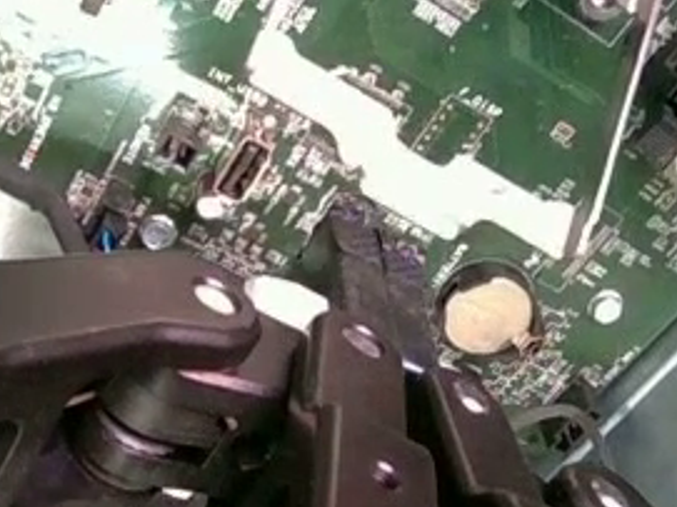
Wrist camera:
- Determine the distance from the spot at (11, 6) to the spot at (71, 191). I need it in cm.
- about 3.9 cm
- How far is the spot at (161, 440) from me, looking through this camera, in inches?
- about 4.2 in
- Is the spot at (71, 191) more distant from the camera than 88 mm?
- yes
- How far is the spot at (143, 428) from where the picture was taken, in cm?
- about 10.6 cm
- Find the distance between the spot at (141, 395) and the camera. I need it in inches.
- about 4.1 in
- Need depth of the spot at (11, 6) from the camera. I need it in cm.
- about 18.9 cm
